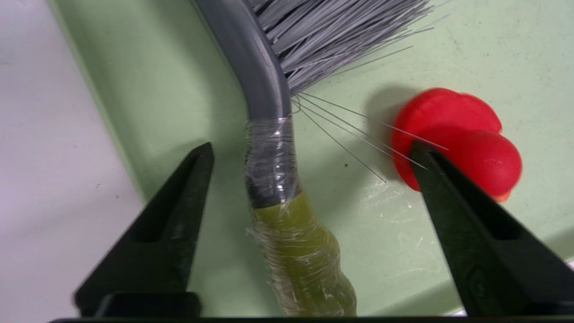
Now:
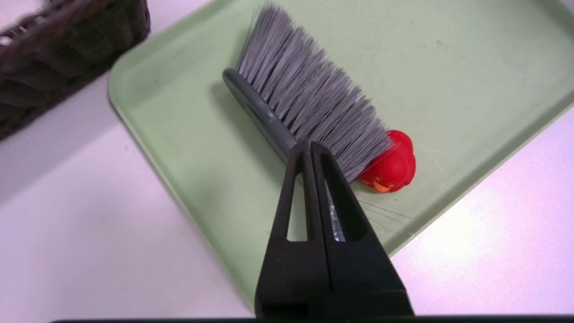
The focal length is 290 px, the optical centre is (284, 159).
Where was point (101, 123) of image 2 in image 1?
out of view
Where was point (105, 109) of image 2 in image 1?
out of view
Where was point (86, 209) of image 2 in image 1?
out of view
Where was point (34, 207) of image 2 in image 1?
out of view
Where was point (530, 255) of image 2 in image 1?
out of view
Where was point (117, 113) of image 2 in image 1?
out of view
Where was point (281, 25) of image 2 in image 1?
out of view
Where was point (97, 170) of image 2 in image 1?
out of view
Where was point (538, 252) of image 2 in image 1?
out of view
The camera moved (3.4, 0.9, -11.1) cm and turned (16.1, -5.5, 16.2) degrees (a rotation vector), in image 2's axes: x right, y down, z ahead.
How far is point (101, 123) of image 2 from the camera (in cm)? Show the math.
Match in image 1: out of view, so can't triangulate
Depth by eye ≈ 25.1 cm
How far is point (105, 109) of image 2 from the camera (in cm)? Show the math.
Match in image 1: out of view, so can't triangulate
Depth by eye ≈ 25.4 cm
